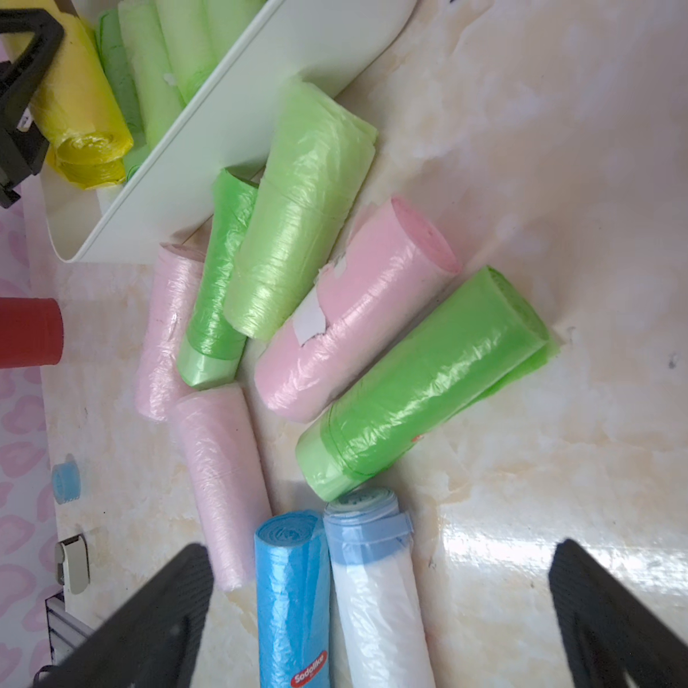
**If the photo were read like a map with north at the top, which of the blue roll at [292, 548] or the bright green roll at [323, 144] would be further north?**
the bright green roll

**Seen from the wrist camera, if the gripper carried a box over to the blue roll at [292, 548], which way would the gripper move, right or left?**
left

